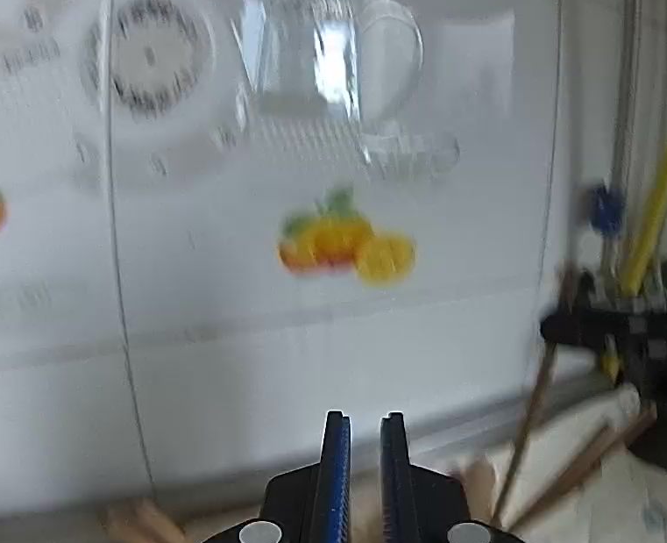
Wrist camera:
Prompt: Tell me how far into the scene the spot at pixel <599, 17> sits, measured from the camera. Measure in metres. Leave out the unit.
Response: 0.394

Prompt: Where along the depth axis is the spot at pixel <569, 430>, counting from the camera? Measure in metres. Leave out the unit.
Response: 0.464

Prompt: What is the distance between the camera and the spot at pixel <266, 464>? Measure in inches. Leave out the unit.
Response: 14.6

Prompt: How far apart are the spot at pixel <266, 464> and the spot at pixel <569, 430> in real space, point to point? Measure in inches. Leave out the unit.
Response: 11.4

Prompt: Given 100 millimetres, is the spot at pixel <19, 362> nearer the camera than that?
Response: No

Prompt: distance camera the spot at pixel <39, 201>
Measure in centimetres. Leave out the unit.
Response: 26.0

